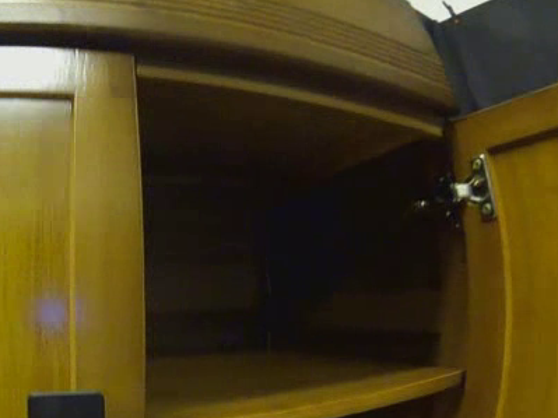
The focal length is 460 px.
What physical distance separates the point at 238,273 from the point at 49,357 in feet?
1.388

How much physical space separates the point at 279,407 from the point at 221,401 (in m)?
0.037

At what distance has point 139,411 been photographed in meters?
0.155

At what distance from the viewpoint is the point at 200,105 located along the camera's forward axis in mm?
272

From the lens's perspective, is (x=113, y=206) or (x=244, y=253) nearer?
(x=113, y=206)

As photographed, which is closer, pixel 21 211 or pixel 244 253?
pixel 21 211

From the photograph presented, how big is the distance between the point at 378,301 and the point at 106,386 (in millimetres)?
309

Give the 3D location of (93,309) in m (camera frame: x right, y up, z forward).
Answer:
(-0.071, -0.045, 0.159)

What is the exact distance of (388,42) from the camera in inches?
12.85

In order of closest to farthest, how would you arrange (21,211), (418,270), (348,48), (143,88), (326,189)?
(21,211), (143,88), (348,48), (418,270), (326,189)

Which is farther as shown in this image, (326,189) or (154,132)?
(326,189)

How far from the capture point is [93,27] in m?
0.196

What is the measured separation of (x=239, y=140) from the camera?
354 mm

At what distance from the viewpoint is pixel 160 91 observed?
0.794ft

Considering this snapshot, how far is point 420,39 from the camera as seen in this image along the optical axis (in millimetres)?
358

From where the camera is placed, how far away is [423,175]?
1.220ft

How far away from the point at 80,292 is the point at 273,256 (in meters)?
0.428

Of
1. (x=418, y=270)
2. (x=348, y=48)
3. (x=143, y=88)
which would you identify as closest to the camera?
(x=143, y=88)

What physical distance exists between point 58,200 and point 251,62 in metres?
0.147

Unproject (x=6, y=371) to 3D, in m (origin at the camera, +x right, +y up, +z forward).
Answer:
(-0.099, -0.070, 0.134)

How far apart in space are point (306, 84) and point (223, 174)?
0.773 ft

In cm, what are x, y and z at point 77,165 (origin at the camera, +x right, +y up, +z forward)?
(-8.3, 2.2, 17.3)

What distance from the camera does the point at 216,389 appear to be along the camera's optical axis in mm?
281
